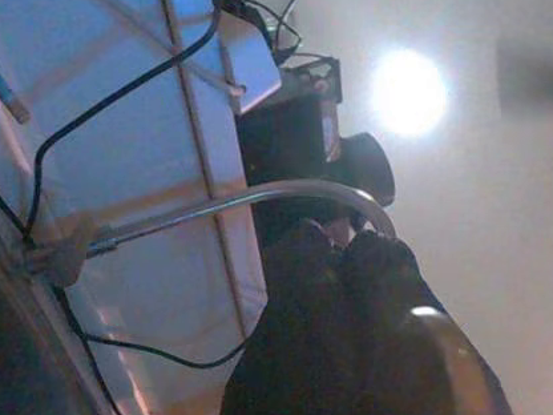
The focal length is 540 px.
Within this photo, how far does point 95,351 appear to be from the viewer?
2.138 ft

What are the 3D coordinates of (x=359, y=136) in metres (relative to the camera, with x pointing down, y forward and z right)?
(-0.101, 0.783, 0.120)

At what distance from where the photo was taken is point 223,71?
19.45 inches

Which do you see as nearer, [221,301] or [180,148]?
[180,148]

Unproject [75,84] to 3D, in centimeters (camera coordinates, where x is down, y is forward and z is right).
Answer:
(-10.5, 46.8, -17.2)

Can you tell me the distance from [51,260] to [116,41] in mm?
196

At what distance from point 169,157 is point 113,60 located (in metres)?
0.108

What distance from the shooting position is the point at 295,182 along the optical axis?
0.485 m

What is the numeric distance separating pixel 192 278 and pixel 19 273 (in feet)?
0.670

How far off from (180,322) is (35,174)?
27.3 cm

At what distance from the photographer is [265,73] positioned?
1.640 ft

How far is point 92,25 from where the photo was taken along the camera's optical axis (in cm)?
44.8

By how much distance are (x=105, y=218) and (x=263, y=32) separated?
0.239m

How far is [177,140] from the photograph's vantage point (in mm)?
528

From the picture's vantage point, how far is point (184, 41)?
1.562 feet

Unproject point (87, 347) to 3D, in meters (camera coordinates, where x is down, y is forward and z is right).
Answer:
(0.165, 0.631, -0.221)

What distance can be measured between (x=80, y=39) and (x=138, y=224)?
6.69 inches

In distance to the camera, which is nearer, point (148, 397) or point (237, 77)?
point (237, 77)

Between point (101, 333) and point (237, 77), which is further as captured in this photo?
point (101, 333)

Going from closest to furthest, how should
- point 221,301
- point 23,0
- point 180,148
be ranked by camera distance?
1. point 23,0
2. point 180,148
3. point 221,301

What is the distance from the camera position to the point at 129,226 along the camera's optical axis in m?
0.511

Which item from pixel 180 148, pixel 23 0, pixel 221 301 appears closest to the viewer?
pixel 23 0

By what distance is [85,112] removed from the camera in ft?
1.560
